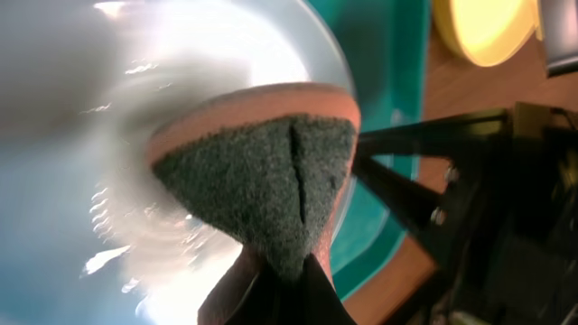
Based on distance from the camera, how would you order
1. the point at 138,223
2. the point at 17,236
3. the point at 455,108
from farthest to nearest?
the point at 455,108 > the point at 138,223 > the point at 17,236

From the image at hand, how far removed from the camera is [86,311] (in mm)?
126

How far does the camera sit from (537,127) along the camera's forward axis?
11.9 cm

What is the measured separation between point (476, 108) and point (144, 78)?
288mm

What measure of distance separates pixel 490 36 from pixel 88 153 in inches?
11.59

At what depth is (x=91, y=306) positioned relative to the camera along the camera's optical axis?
12.6 centimetres

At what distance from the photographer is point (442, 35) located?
0.207 m

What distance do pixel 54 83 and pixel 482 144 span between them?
15.3 cm

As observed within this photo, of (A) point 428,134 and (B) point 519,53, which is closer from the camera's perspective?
(A) point 428,134

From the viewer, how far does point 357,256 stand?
242 millimetres

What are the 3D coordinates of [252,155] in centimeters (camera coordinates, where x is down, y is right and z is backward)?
(-0.2, -1.0, -7.6)

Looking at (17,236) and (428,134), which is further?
(428,134)

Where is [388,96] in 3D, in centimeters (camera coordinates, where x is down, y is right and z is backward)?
(-4.4, 6.5, -19.3)

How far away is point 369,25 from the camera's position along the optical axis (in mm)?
163

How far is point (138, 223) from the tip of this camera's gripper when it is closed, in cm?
7.2

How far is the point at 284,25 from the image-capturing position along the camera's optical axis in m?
0.134

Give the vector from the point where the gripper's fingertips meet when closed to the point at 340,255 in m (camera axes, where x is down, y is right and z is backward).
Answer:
(0.038, 0.039, -0.131)

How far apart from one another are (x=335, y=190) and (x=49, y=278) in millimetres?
117

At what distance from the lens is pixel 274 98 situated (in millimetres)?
78

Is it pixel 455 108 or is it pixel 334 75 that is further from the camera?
pixel 455 108

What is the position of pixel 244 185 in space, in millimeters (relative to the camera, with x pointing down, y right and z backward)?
(6, -12, -77)

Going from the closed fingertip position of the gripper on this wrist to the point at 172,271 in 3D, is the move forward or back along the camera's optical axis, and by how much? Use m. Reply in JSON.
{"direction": "forward", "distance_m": 0.047}

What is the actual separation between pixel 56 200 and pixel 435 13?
23.3 cm

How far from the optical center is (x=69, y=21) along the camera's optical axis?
0.290 ft

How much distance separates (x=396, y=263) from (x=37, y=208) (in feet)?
0.952

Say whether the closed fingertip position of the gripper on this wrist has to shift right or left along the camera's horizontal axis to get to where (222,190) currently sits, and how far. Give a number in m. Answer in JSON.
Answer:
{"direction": "left", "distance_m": 0.017}

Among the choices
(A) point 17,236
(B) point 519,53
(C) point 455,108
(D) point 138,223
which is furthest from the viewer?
(B) point 519,53
